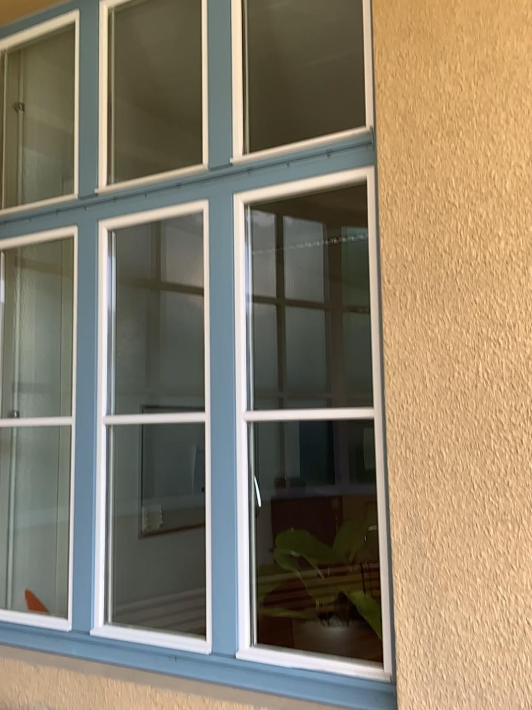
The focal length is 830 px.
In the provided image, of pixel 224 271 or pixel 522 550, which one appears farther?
pixel 224 271

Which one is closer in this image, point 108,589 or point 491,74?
point 491,74

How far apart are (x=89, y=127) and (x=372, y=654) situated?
2123mm

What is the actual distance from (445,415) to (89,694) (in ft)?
5.06

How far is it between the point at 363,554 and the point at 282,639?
0.44 m

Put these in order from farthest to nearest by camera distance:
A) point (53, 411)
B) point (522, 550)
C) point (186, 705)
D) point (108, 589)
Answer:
point (53, 411) > point (108, 589) > point (186, 705) > point (522, 550)

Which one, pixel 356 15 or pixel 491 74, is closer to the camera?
pixel 491 74

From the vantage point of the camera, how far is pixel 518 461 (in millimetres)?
2084

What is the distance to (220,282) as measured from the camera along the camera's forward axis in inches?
109

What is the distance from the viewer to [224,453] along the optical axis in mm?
2721

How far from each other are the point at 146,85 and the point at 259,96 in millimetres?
591

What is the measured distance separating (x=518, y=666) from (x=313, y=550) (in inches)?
31.4

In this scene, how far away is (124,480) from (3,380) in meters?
1.05

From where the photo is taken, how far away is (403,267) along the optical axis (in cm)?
230

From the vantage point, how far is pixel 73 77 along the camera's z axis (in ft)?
10.6

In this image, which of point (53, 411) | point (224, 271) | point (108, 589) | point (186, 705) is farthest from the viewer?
point (53, 411)

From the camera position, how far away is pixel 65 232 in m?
3.20

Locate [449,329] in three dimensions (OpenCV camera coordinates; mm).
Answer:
(484, -68, 2203)

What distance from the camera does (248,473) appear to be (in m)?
2.75

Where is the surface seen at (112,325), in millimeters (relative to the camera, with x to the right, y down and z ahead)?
(-835, -159, 4471)

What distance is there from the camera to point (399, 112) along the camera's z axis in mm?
2319

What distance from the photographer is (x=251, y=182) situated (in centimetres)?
275

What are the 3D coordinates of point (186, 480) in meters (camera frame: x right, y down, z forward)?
(-0.43, 0.68, 4.48)
